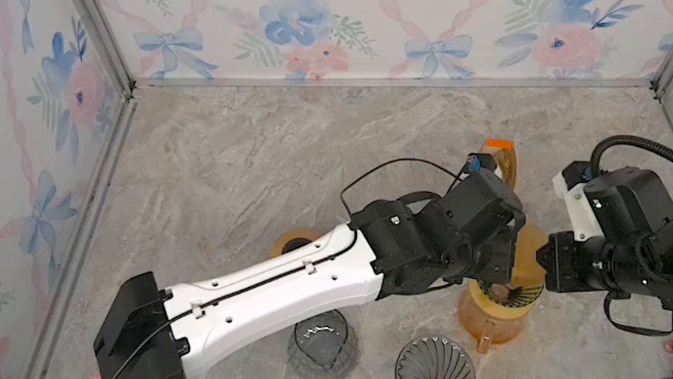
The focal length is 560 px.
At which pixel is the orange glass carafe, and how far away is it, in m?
(488, 322), 0.834 m
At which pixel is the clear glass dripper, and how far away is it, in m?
(437, 378), 0.823 m
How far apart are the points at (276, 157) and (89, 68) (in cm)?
42.8
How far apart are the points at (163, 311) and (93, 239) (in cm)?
66.0
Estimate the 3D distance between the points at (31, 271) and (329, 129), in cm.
58.6
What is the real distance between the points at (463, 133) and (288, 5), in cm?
44.2
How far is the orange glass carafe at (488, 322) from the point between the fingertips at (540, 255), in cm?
16.4
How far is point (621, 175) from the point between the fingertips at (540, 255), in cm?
20.7
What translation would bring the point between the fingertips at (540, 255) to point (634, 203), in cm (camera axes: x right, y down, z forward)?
2.0, -9.0, -21.0
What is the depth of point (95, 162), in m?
1.169
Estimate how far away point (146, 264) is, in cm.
96.6
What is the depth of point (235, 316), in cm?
44.6
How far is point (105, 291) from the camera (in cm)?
93.4
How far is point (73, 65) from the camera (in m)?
1.087
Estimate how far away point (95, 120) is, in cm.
117.6
